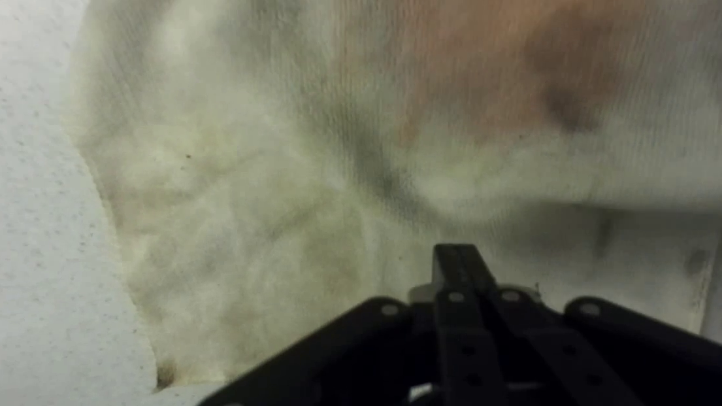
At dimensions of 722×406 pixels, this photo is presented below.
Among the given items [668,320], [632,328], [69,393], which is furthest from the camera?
[69,393]

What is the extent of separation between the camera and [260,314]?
0.262m

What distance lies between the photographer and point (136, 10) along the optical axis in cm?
19.4

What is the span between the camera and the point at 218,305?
263mm

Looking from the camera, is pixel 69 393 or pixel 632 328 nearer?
pixel 632 328

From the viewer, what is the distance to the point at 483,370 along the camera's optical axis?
9.1 cm

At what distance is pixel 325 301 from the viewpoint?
25.1cm

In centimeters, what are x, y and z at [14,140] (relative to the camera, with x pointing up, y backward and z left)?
(3.0, -23.0, 16.5)

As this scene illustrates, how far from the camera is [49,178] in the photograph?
23.8cm

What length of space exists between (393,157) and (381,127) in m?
0.015

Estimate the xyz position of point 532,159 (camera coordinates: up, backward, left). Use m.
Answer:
(0.018, -0.200, -0.071)

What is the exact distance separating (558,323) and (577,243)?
107 millimetres

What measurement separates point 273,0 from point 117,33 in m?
0.068

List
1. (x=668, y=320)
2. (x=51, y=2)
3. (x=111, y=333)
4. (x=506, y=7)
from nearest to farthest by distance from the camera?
(x=506, y=7), (x=51, y=2), (x=668, y=320), (x=111, y=333)

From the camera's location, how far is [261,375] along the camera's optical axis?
96mm

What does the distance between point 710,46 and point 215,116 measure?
19.2cm

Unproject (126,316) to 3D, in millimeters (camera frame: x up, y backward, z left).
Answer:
(-66, -276, 135)

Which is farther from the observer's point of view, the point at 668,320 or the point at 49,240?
the point at 49,240

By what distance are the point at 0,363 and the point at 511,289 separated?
337mm

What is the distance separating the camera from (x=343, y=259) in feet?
0.778

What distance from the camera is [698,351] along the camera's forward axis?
102mm

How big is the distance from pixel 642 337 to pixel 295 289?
17.4cm

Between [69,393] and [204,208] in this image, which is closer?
[204,208]
